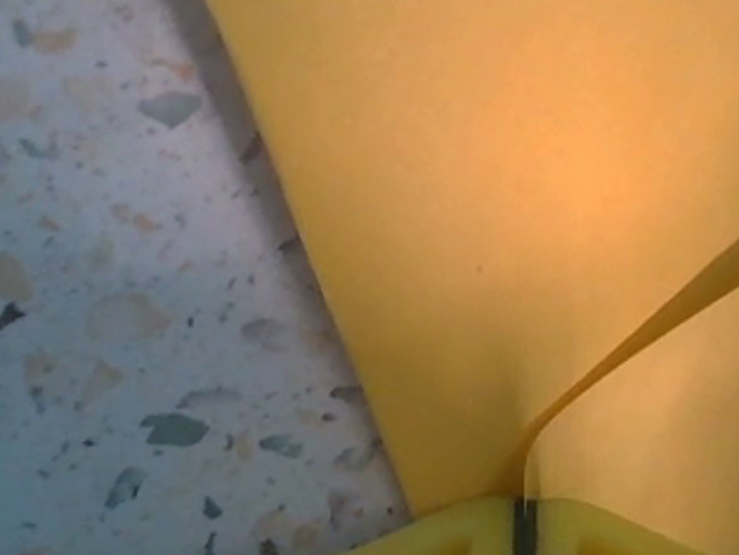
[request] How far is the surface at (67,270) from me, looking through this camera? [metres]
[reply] 0.074 m
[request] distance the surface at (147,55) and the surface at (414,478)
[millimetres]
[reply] 45 mm
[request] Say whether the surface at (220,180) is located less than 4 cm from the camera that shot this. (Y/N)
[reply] N
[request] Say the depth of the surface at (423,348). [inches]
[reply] 3.4 in
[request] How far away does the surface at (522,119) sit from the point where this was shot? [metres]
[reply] 0.084 m
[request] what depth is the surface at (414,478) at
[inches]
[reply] 3.5 in
